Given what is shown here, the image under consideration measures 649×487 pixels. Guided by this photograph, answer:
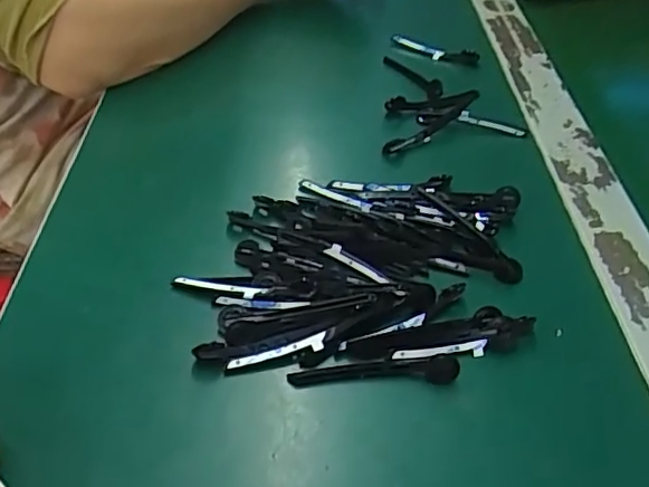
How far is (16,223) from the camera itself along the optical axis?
66.9 cm

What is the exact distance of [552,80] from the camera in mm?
469

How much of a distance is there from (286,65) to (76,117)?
289mm

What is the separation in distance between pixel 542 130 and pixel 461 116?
0.057 meters

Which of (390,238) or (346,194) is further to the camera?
(346,194)

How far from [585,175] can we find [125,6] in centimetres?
32.1

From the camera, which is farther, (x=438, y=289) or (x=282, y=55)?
(x=282, y=55)

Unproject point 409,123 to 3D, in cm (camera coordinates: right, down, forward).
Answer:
(5.9, -8.3, 43.5)

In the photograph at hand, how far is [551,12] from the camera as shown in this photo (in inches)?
23.72

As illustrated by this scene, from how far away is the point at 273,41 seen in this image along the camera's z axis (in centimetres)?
50.2

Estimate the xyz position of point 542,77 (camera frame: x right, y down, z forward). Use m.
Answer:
(0.164, -0.125, 0.471)

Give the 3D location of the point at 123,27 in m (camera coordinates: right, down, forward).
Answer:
(-0.137, -0.148, 0.427)

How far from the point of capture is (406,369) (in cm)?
27.9

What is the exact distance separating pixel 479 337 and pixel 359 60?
0.282m

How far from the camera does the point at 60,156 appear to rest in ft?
2.201

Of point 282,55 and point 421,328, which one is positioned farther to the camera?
point 282,55

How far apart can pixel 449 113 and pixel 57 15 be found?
262mm

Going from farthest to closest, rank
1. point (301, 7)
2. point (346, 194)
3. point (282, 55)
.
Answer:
point (301, 7) → point (282, 55) → point (346, 194)

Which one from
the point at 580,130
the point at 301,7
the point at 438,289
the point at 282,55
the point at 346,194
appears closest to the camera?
the point at 438,289

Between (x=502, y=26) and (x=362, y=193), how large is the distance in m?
0.268

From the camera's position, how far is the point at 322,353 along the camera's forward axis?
28.5 cm

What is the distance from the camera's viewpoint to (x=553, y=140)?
1.367ft

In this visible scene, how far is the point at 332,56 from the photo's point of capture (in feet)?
1.617
